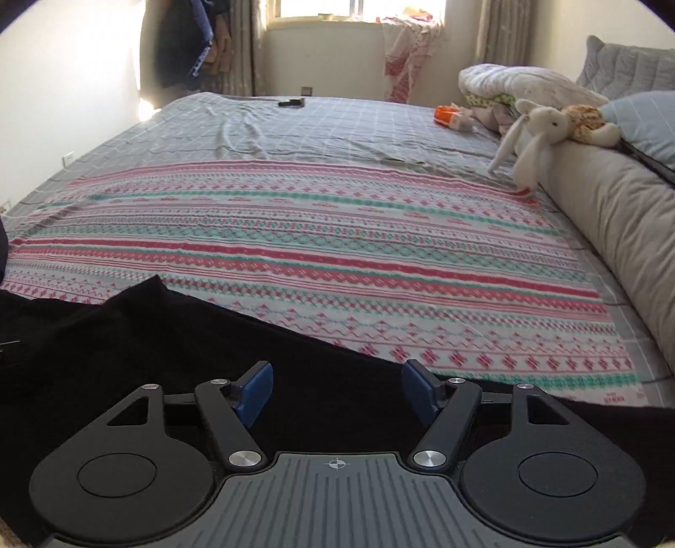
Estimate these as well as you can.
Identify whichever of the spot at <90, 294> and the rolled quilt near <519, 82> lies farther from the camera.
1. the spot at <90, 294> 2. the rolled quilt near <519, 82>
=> 2
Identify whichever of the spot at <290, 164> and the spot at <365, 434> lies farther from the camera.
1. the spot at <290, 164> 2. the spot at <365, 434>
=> 1
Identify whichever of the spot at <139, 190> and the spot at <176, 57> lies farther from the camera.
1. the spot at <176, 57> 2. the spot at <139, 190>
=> 1
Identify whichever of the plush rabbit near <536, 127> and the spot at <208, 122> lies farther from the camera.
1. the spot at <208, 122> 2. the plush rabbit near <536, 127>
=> 1
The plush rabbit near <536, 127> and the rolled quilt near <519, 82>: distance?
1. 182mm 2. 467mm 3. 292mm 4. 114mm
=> 3
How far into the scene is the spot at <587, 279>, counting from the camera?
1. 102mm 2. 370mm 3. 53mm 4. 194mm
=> 2
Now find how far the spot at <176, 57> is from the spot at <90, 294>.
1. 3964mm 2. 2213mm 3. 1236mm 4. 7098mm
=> 2
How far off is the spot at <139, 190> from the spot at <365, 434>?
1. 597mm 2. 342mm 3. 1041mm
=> 1
